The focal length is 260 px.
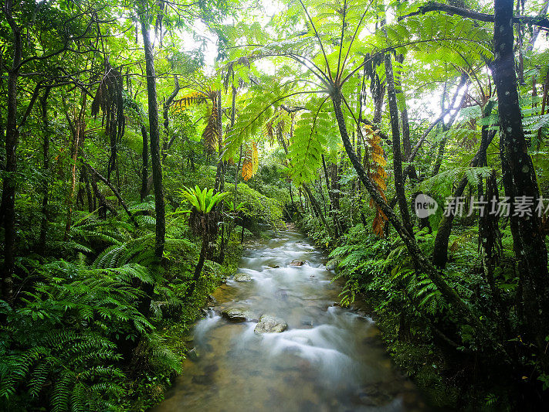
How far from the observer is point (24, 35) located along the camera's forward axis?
289 cm

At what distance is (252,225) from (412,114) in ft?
27.2

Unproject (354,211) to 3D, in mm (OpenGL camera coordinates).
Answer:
(2202, -148, -7022)

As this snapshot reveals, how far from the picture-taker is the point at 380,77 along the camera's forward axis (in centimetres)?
340

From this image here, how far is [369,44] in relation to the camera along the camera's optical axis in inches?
109

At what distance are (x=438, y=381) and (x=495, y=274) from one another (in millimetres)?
1404

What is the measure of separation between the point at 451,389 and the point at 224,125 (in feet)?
37.5

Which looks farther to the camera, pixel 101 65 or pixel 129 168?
pixel 129 168

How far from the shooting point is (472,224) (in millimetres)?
5467

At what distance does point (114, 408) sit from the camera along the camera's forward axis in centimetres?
229

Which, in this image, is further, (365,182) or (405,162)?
(405,162)

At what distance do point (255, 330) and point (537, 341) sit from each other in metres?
3.56

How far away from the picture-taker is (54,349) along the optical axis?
2.31 meters

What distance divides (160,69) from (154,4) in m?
3.44

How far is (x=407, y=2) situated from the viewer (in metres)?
2.43

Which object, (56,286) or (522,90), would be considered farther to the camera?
(522,90)

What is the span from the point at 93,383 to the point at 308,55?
427 centimetres

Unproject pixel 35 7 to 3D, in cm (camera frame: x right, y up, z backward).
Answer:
(-239, 198, -258)

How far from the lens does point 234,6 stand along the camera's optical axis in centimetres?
492

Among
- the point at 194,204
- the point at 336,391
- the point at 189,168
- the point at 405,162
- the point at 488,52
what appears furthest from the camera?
the point at 189,168

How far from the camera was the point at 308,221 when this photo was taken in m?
13.4

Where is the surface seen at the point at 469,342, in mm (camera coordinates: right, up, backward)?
(2109, -1465, -2728)

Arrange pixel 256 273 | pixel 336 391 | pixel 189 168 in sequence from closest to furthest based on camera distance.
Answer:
pixel 336 391 → pixel 256 273 → pixel 189 168
